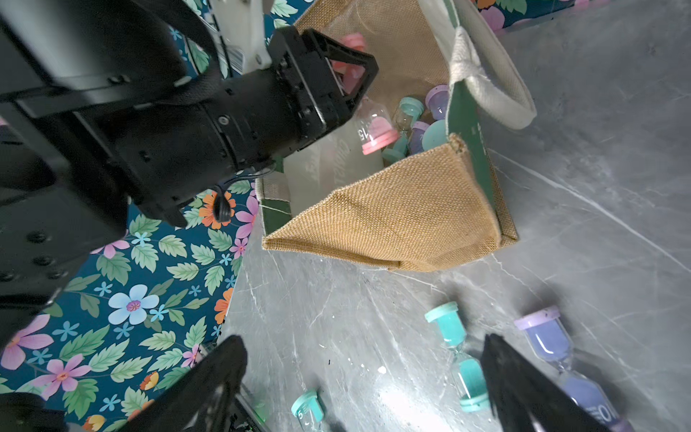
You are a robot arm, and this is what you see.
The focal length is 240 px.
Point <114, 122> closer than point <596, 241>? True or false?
True.
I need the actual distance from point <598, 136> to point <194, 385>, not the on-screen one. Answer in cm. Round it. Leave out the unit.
41
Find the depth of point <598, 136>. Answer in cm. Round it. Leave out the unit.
28
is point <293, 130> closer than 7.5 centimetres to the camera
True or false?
False.
